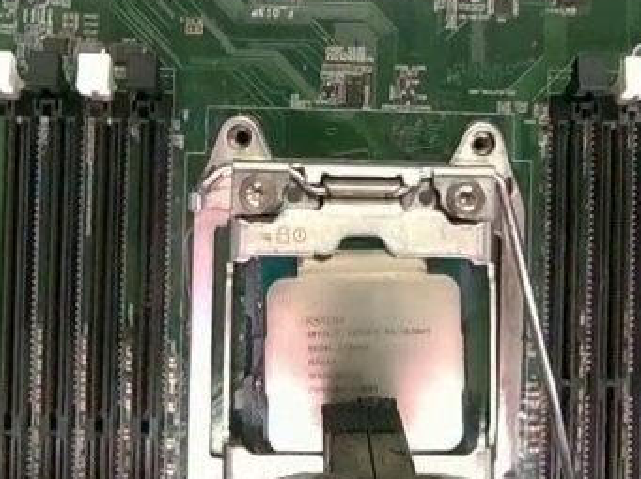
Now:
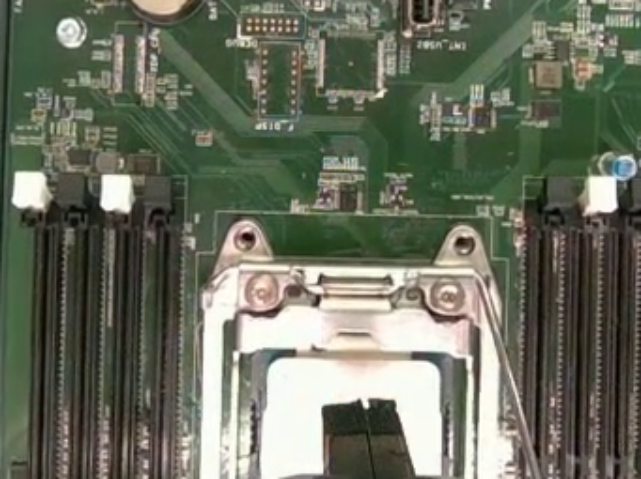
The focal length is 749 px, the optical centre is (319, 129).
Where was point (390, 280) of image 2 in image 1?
[401, 181]
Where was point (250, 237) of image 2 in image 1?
[245, 135]
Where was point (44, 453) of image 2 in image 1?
[14, 373]
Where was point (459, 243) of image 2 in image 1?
[477, 142]
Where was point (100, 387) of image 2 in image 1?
[77, 301]
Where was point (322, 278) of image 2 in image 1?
[325, 178]
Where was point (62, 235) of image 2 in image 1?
[36, 130]
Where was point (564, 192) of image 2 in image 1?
[598, 76]
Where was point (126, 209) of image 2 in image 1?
[106, 95]
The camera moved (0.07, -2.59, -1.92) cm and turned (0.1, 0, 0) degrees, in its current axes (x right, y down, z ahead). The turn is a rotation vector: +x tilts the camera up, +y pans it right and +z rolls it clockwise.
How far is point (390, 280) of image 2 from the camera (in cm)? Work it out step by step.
Match in image 1: (401, 181)
Lens distortion: small
Corrected for the turn = (401, 181) rotated by (-0.1, 0, 0) degrees = (401, 182)
Disparity in y = 182 − 280 = -98 px
Pixels from centre = 182 − 129 = 53 px
Depth = (focal length × move down − pixels from centre × move ahead) / disparity = (749 × (-2.59) − 53 × (-1.92)) / (-98) = (-1939.91 − (-101.76)) / (-98) = -1838.15 / (-98) = 18.8 cm
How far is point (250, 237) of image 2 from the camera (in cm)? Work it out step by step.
Match in image 1: (245, 135)
Lens distortion: small
Corrected for the turn = (245, 135) rotated by (-0.1, 0, 0) degrees = (245, 136)
Disparity in y = 136 − 237 = -101 px
Pixels from centre = 136 − 129 = 7 px
Depth = (focal length × move down − pixels from centre × move ahead) / disparity = (749 × (-2.59) − 7 × (-1.92)) / (-101) = (-1939.91 − (-13.44)) / (-101) = -1926.47 / (-101) = 19.1 cm
